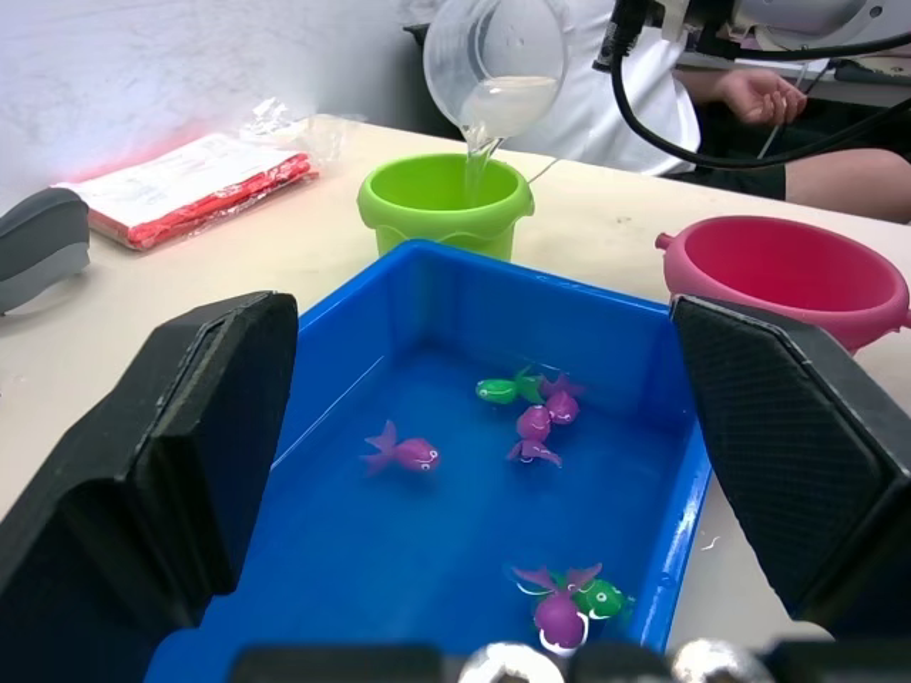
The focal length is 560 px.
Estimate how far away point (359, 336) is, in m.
0.297
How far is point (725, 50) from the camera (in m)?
0.314
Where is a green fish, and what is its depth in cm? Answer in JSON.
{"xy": [501, 392], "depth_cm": 30.7}
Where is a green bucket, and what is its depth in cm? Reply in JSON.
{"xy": [432, 214], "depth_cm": 33.4}
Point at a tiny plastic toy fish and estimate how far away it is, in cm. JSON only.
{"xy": [561, 394], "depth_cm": 30.4}
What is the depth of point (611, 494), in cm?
26.6
